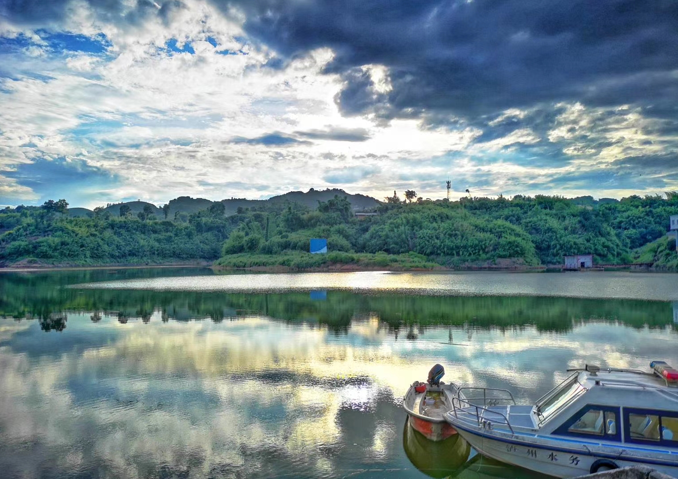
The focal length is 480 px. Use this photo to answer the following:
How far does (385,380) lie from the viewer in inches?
734

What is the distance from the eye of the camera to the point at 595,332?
27846 mm

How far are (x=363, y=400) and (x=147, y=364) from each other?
10.6m

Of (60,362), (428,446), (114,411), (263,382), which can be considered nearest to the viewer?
(428,446)

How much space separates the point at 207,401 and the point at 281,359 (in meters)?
6.01

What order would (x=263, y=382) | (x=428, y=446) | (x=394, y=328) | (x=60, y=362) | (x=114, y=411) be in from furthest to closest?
(x=394, y=328) → (x=60, y=362) → (x=263, y=382) → (x=114, y=411) → (x=428, y=446)

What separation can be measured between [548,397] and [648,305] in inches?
1318

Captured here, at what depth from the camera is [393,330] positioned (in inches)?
1141

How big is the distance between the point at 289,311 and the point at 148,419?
77.4ft

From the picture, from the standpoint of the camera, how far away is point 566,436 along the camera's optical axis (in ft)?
34.2

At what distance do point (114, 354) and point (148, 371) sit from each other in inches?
165

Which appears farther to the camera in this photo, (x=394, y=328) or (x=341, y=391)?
(x=394, y=328)

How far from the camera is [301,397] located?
16.6 metres

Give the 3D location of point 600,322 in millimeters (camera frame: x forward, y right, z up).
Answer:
(31190, 16908, -5380)

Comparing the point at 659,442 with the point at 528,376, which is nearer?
the point at 659,442

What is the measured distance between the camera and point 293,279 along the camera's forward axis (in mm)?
76989

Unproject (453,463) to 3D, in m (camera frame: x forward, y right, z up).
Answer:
(12.17, 2.89, -5.67)

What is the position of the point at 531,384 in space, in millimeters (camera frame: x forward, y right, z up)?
(17451, 6963, -5268)

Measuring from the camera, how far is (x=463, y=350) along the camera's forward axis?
23.3 metres

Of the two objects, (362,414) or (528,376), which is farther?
(528,376)

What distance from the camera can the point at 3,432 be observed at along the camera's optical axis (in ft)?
45.2

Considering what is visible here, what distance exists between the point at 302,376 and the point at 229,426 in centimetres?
543

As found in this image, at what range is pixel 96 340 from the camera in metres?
26.8
